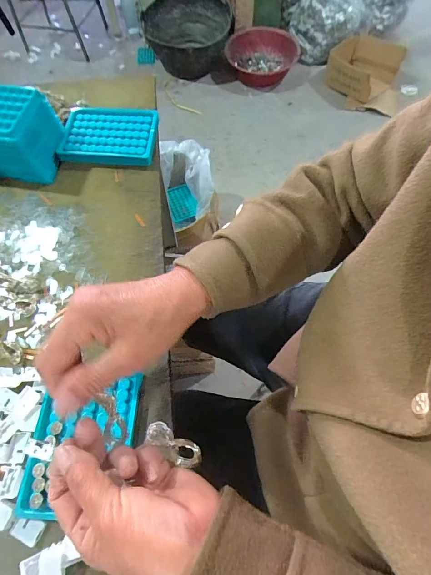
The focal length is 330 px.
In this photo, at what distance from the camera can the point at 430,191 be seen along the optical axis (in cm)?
18.1

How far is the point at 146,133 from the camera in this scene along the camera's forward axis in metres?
0.467

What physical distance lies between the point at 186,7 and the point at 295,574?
2015 mm

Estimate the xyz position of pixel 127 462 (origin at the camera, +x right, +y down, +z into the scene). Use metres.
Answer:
(-0.058, 0.117, 0.218)

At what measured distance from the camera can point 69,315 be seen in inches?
8.40

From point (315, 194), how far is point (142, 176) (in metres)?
0.268

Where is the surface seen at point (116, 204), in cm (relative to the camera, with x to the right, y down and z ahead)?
(-13.3, -11.2, 43.9)

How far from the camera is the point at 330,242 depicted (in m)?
0.294

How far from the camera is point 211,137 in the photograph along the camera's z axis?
1473 millimetres

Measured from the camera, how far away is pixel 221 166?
4.506 ft

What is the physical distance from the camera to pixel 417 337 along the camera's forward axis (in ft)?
0.654

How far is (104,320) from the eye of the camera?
0.217 metres

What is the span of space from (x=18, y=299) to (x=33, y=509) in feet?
0.695

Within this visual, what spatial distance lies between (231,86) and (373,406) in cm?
174.3

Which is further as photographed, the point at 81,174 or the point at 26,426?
the point at 81,174

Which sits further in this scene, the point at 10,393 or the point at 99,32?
the point at 99,32

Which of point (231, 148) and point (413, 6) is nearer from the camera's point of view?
point (231, 148)

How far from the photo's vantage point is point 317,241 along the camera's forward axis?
0.951ft

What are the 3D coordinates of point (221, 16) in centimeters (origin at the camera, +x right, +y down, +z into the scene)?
(2.6, -124.6, 150.0)

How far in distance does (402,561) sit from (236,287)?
0.185m

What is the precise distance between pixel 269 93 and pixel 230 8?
38.2cm

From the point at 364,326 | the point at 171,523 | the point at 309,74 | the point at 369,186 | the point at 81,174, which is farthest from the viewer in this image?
the point at 309,74

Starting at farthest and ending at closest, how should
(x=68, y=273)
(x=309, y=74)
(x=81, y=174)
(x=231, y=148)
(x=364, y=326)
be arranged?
1. (x=309, y=74)
2. (x=231, y=148)
3. (x=81, y=174)
4. (x=68, y=273)
5. (x=364, y=326)
